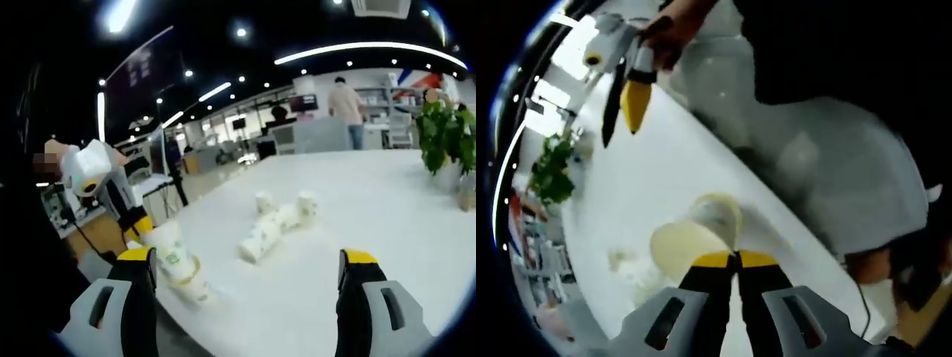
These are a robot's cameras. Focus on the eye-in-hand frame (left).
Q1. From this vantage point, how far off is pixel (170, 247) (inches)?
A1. 7.0

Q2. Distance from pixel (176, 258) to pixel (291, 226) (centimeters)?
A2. 27.3

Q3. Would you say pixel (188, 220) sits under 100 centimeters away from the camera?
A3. Yes

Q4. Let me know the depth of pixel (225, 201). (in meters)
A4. 0.645

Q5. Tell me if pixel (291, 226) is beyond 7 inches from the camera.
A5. Yes

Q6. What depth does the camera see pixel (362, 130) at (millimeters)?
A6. 1858

